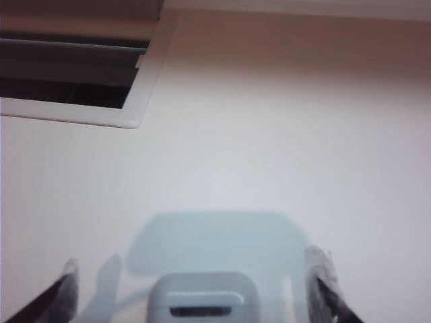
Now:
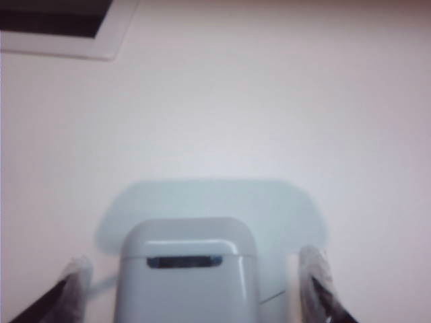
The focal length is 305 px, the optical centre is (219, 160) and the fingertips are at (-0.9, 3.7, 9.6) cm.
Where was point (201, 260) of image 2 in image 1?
[213, 309]
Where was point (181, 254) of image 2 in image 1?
[197, 305]
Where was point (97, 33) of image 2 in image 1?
[124, 104]
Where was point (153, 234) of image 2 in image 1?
[175, 286]
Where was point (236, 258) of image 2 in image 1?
[243, 308]
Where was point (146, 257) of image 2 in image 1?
[169, 307]
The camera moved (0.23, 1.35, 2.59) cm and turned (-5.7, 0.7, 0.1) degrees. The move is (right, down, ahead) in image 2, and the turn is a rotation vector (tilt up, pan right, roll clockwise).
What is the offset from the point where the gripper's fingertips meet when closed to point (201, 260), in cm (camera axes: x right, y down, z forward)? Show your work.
Match in image 1: (213, 309)
Lens distortion: small
Corrected for the turn = (213, 309) rotated by (5.7, -0.7, -0.1) degrees = (210, 273)
Shift in y = 273 - 260 = 13 px
Pixels from centre = 273 - 160 = 113 px
Depth = (focal length · move down - pixels from centre · move ahead) / shift = (305 · 1.35 - 113 · 2.59) / 13 = (411.75 - 292.67) / 13 = 119.08 / 13 = 9.2 cm
Right of the camera = (x - centre x) · depth / focal length = (201 - 219) · 9.2 / 305 = -0.5 cm
Down from the camera = (y - centre y) · depth / focal length = (260 - 160) · 9.2 / 305 = 3.0 cm
Offset = (right, down, depth) - fingertips = (-0.5, 3.0, 9.2) - (-0.9, 3.7, 9.6) = (0.4, -0.7, -0.4) cm
If I closed now, would that point be between the fingertips? yes
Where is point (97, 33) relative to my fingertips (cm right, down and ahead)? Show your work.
Match in image 1: (124, 104)
Lens distortion: small
Corrected for the turn = (124, 104) rotated by (5.7, -0.7, -0.1) degrees = (117, 72)
Shift in y = 72 - 33 = 39 px
Pixels from centre = 72 - 160 = -88 px
Depth = (focal length · move down - pixels from centre · move ahead) / shift = (305 · 1.35 - (-88) · 2.59) / 39 = (411.75 - (-227.92)) / 39 = 639.67 / 39 = 16.4 cm
Right of the camera = (x - centre x) · depth / focal length = (97 - 219) · 16.4 / 305 = -6.6 cm
Down from the camera = (y - centre y) · depth / focal length = (33 - 160) · 16.4 / 305 = -6.8 cm
Offset = (right, down, depth) - fingertips = (-6.6, -6.8, 16.4) - (-0.9, 3.7, 9.6) = (-5.7, -10.5, 6.8) cm
If I closed now, would that point be between the fingertips? no
